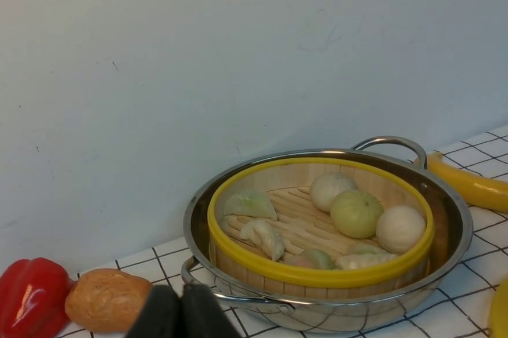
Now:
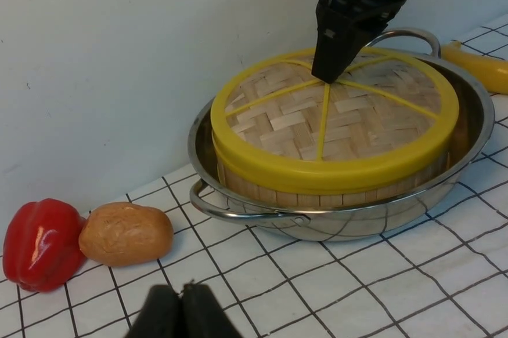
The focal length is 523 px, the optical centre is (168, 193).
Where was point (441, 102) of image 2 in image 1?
[423, 209]
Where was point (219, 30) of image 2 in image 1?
[221, 118]
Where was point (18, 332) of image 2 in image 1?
out of view
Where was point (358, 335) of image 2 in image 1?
out of view
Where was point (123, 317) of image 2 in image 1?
out of view
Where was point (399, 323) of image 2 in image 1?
out of view
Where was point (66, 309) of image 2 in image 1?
out of view
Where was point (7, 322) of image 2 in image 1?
out of view
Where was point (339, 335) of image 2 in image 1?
out of view
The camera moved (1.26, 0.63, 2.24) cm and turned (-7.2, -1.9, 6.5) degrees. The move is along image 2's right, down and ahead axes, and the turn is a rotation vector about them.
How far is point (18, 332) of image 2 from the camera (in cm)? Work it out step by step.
Same point in image 1: out of view, so can't triangulate
Depth ≈ 49.7 cm
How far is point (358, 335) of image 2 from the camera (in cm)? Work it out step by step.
Same point in image 1: out of view, so can't triangulate
Depth ≈ 39.9 cm
